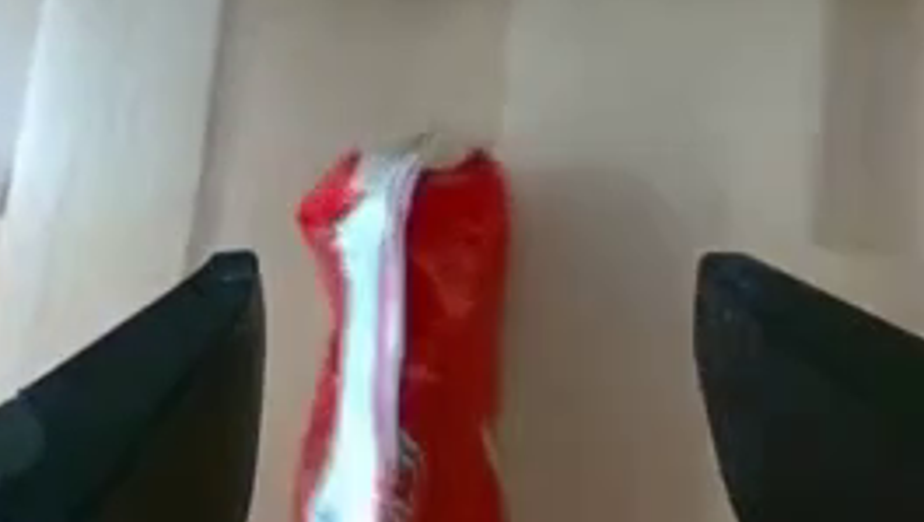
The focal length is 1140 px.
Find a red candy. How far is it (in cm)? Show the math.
Pixel: (390, 425)
Endpoints: (306, 430), (495, 430)
Size in pixels = 495 - 306 = 189 px
Real size: about 2.5 cm
Depth = focal length * real size / size in pixels = 1140 * 2.5 / 189 = 15.1 cm
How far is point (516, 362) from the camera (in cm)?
15.8
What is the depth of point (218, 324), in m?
0.087
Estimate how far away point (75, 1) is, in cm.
20.0
